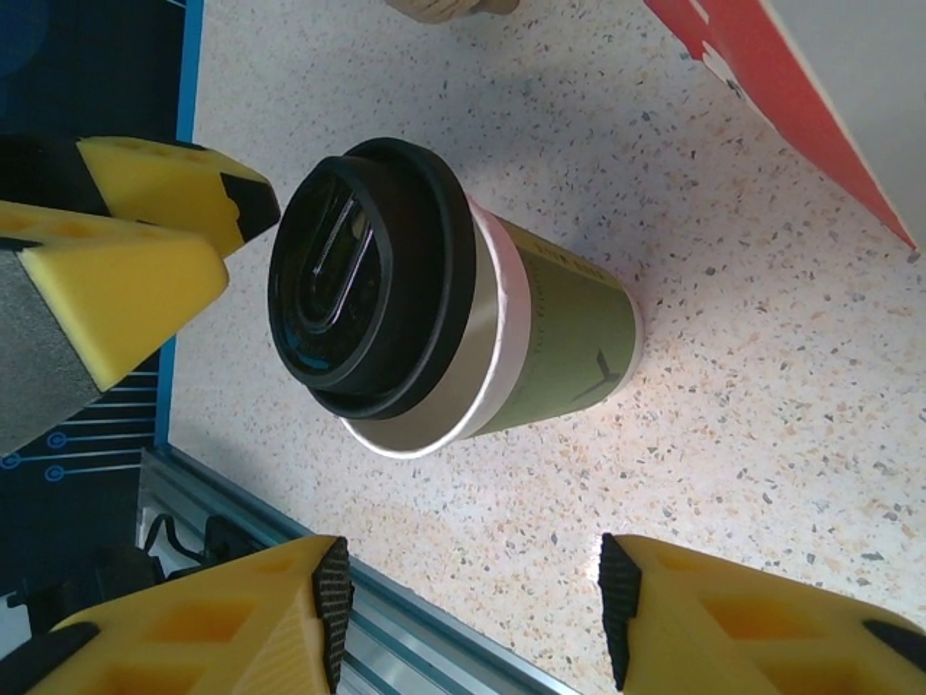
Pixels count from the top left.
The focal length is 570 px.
Does the gripper have to shift right to be in line with the olive paper cup, which stays put?
=> No
Looking at this image, is the black lid to the left of the gripper?
=> Yes
In the photo, which way is away from the black lid for the gripper, vertically speaking?
=> down
Is a 3 cm forward movement of the gripper going to undershoot the olive paper cup with the fingertips?
=> Yes
